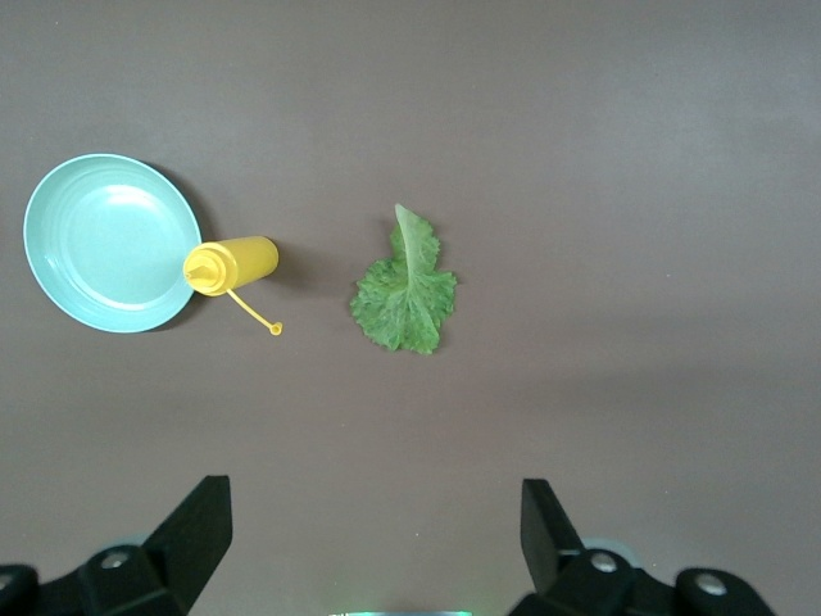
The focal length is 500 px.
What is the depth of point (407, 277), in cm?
56.6
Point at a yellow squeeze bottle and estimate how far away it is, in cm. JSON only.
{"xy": [218, 268], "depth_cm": 42.8}
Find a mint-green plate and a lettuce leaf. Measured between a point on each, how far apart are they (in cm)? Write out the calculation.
Mint-green plate: at (109, 227), depth ~ 56.5 cm
Lettuce leaf: at (400, 307), depth ~ 57.1 cm
Gap across the image ~ 34.6 cm
Depth gap = 57.1 - 56.5 = 0.6 cm
Straight-line distance = sqrt(gap across the image**2 + depth gap**2) = sqrt(34.6**2 + 0.6**2) = 34.6 cm
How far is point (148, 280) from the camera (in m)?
0.576
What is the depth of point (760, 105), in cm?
53.5
